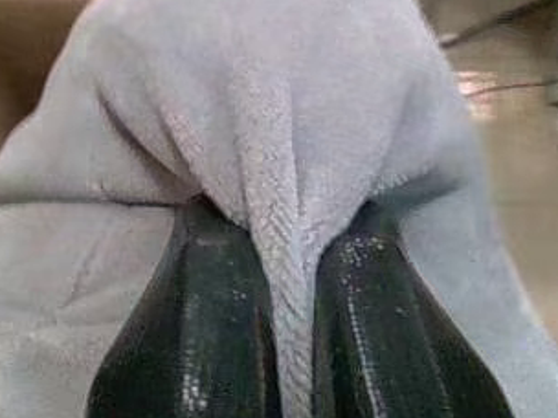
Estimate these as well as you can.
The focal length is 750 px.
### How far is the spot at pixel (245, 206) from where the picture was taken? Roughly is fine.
Roughly 3 inches.

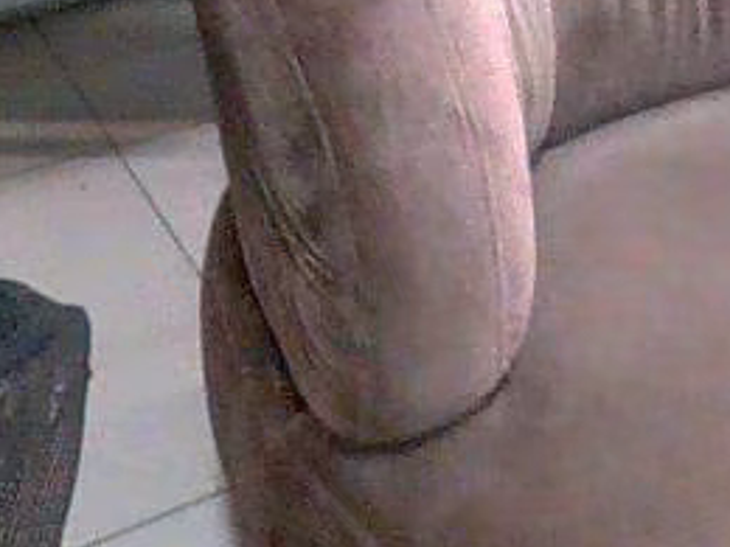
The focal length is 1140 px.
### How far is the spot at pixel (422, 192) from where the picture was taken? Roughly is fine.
Roughly 20 inches.

